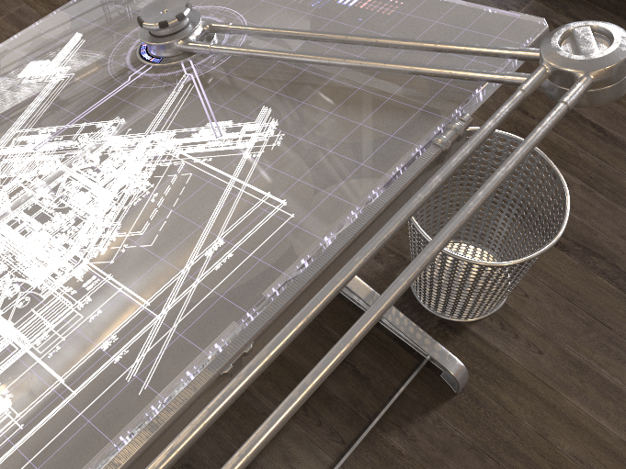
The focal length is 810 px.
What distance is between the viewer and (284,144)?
1.13 metres

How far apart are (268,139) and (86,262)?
11.6 inches

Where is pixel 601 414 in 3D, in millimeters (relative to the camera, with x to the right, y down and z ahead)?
(640, 399, 1809)

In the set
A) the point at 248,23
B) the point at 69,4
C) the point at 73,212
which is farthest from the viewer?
the point at 69,4

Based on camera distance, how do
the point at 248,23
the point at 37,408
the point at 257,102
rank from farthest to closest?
1. the point at 248,23
2. the point at 257,102
3. the point at 37,408

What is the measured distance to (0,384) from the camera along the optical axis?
0.95 meters

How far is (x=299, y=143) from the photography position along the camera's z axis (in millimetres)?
1121

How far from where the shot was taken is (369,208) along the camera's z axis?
1.00 meters

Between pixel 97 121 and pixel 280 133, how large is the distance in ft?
1.05

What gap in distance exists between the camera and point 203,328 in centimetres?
93

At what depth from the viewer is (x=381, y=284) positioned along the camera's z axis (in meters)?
1.98

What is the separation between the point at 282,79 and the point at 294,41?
104 millimetres

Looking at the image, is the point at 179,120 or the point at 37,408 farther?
the point at 179,120

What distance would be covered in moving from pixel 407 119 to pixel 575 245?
1.10 metres

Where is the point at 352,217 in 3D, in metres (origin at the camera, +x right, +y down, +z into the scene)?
(0.05, -0.02, 1.00)

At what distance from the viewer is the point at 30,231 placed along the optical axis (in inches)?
44.3

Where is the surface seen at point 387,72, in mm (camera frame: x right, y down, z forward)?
(108, -237, 1168)

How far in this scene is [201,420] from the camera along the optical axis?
30.4 inches

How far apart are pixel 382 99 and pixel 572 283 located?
1045 mm

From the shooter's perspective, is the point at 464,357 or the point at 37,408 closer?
the point at 37,408

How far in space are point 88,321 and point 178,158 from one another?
11.3 inches

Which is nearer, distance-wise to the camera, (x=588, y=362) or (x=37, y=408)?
(x=37, y=408)

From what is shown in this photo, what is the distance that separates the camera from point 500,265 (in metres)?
1.58
